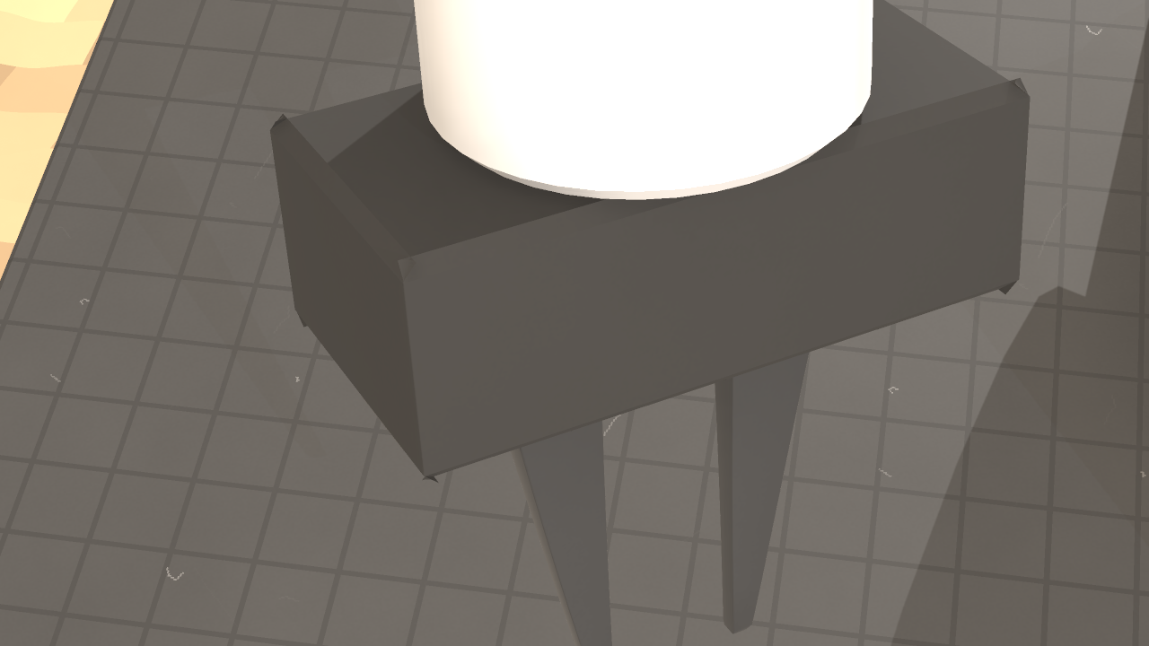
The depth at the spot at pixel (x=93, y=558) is 526 millimetres.
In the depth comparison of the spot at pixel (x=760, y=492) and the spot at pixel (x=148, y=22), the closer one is the spot at pixel (x=760, y=492).
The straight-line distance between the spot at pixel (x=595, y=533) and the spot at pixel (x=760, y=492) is 32 millimetres.
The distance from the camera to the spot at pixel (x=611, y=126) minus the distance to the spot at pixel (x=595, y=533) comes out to -69 millimetres.
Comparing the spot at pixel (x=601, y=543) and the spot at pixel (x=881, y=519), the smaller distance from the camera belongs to the spot at pixel (x=601, y=543).
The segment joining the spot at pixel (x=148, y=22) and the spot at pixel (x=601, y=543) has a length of 300 millimetres.
